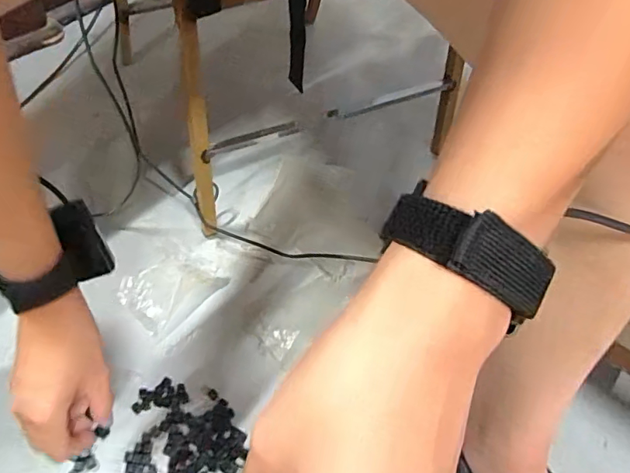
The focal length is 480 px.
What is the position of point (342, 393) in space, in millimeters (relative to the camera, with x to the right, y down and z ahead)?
(8, 53, 173)

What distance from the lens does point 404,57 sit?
40.50 inches

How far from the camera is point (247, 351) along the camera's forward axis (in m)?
0.622

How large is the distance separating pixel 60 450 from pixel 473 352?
34.7 cm

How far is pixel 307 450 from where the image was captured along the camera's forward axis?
17.9 cm

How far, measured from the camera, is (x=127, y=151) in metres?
0.828

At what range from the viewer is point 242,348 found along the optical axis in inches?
24.53

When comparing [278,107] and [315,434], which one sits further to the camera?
[278,107]

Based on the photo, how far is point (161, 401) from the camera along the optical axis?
1.887ft

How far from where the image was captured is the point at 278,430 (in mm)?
190

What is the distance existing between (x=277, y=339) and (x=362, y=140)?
15.97 inches

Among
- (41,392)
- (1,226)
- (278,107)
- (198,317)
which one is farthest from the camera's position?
(278,107)

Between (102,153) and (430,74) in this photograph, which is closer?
(102,153)

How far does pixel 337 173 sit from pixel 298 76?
30.1cm

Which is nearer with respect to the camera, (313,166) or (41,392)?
(41,392)

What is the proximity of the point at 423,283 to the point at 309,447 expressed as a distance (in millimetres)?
71

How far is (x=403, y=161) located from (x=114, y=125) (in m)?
0.529

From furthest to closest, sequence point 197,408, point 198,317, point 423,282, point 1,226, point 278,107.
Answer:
point 278,107 → point 198,317 → point 197,408 → point 1,226 → point 423,282

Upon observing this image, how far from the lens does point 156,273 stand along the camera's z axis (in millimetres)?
636

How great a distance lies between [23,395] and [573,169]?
381 millimetres

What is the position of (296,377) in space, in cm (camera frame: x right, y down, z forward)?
(-0.8, 5.3, 19.2)

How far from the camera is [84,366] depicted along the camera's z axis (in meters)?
0.379

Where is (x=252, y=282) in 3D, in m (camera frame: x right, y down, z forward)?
(-0.090, 0.062, 0.675)
